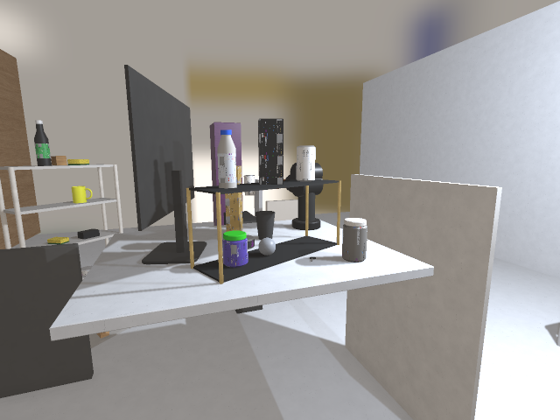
The jar near (234, 248) sits 0.877m from the camera.
Straight-line distance, the monitor near (159, 163) to the jar near (234, 248): 0.321m.
From the viewpoint of this photo, the bottle near (227, 161) is 0.838m away.
The distance between the lens and the monitor near (159, 163) is 0.866m.
From the lens, the spot at (206, 265) is about 0.910m away.
In the comparison between the spot at (366, 302) and the spot at (319, 303), the closer to the camera is the spot at (366, 302).
The distance separating the spot at (25, 308) and the bottle near (227, 161) is roughly 1.349m.
